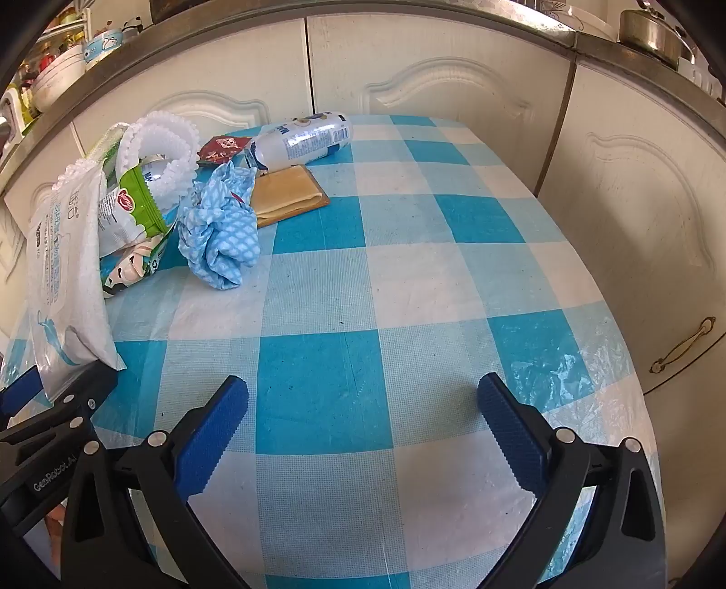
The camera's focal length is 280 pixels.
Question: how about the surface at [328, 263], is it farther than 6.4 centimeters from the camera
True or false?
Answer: True

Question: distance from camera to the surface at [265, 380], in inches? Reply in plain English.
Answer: Looking through the camera, the surface at [265, 380] is about 4 inches away.

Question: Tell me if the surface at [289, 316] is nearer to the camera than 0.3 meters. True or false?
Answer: True

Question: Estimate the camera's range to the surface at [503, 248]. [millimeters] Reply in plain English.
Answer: From where the picture was taken, the surface at [503, 248] is about 158 millimeters away.

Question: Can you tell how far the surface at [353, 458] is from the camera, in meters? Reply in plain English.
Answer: The distance from the camera to the surface at [353, 458] is 0.09 meters.

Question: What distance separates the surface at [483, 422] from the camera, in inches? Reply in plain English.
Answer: The range from the camera to the surface at [483, 422] is 4 inches.

